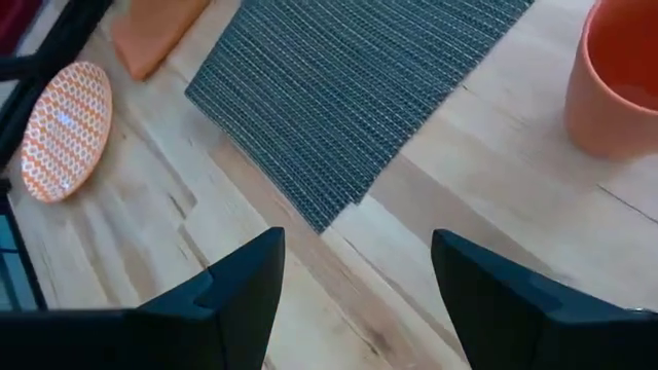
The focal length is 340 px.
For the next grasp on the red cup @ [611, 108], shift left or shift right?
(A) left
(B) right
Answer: (B) right
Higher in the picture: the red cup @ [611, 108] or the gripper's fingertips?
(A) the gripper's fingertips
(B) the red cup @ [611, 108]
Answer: (B) the red cup @ [611, 108]
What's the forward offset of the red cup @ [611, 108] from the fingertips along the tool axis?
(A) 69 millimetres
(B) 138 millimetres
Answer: (A) 69 millimetres
